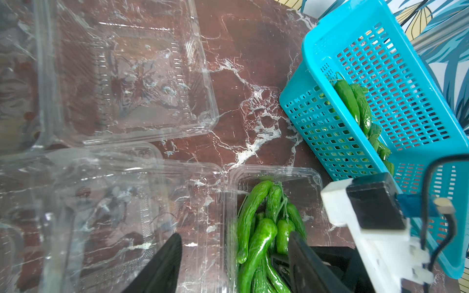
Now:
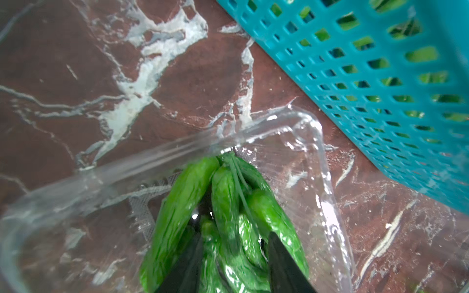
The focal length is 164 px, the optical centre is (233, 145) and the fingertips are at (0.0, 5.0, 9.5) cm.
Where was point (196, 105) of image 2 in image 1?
[270, 162]
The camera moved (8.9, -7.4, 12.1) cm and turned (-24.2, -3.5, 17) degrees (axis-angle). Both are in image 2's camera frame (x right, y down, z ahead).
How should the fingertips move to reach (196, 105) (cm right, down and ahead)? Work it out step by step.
In image 1: (270, 162)
Lens distortion: small
Without the rotation = (270, 162) rotated by (24.2, 3.5, -17) degrees = (276, 77)
Parallax in x = 276 - 196 = 80 px
Pixels from centre = 276 - 233 = 43 px
Depth = (focal length × move right - pixels from centre × move ahead) / parallax = (164 × 8.9 - 43 × 12.1) / 80 = (1459.6 - 520.3) / 80 = 939.3 / 80 = 11.7 cm
Right of the camera ≈ -2.7 cm
Down from the camera ≈ -2.7 cm
From the fingertips = (right, down, depth) - fingertips = (-2.7, -2.7, 11.7) - (0.0, 5.0, 9.5) = (-2.7, -7.7, 2.2) cm
Between the fingers? no
